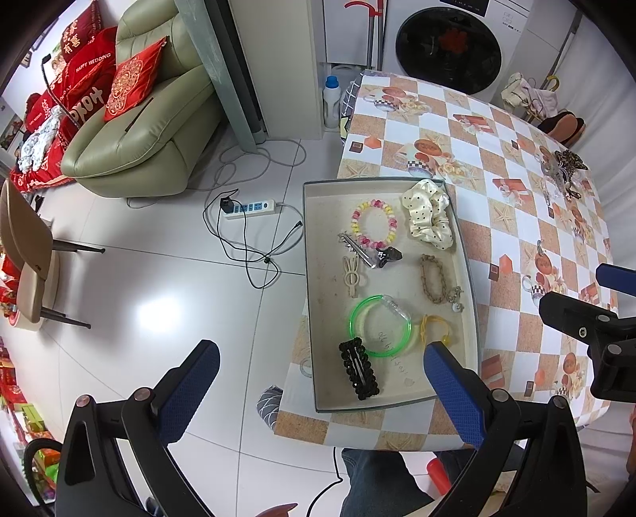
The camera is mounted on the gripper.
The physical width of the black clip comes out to 3.0 cm.
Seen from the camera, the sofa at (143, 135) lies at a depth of 54.2 cm.
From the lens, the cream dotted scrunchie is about 28.7 cm away.
